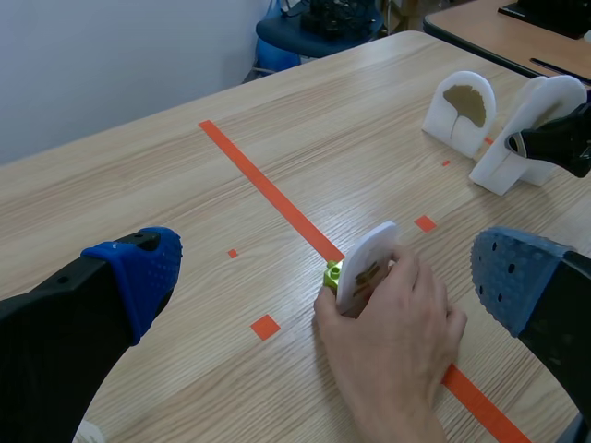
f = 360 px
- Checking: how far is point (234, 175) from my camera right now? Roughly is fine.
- 17 inches.
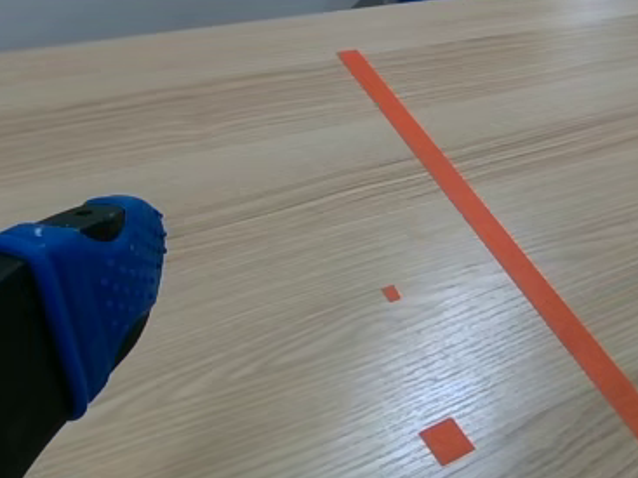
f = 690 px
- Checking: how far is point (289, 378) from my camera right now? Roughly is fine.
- 13 inches.
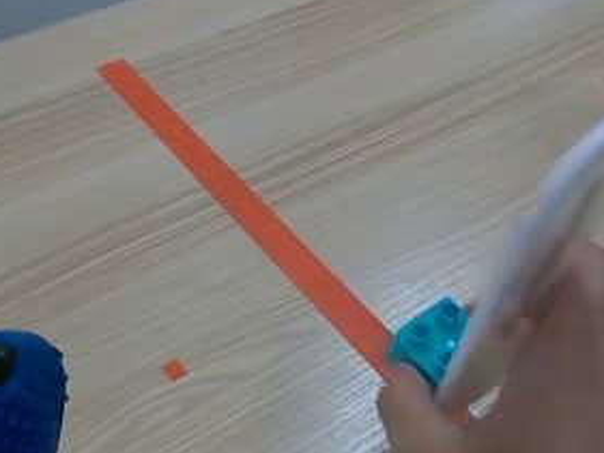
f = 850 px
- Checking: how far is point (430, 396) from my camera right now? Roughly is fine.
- 11 inches.
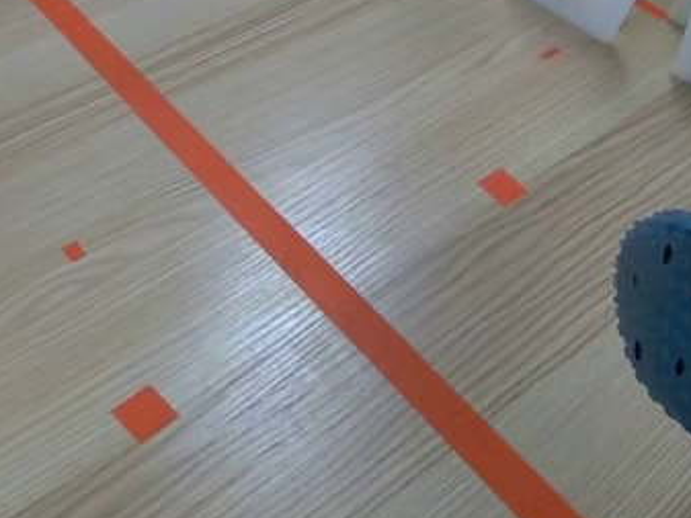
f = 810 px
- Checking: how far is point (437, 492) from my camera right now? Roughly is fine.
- 12 inches.
